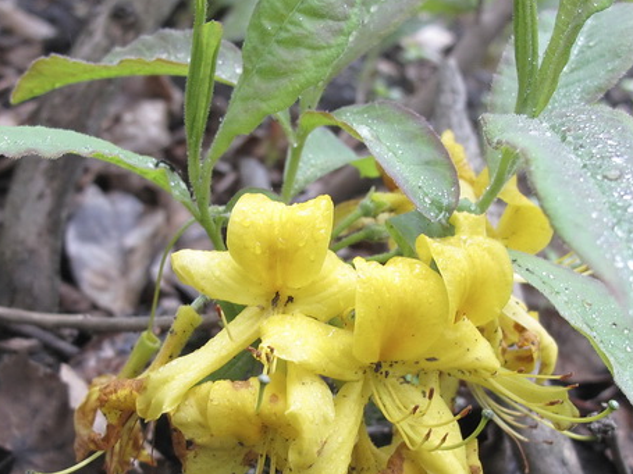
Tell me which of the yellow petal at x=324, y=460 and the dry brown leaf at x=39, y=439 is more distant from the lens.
The dry brown leaf.
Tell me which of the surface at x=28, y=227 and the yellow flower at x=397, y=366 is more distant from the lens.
The surface at x=28, y=227.
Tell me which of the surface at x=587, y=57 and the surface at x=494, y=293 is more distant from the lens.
The surface at x=587, y=57.
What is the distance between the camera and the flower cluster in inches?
8.5 inches, roughly.
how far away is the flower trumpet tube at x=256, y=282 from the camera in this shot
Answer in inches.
Close to 8.5 inches.
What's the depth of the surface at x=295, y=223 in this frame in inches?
Roughly 8.3 inches from the viewpoint.
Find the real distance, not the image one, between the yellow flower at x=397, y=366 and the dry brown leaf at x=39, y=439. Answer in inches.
Close to 4.0 inches.
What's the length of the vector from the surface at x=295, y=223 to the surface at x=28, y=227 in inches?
Close to 5.3 inches.
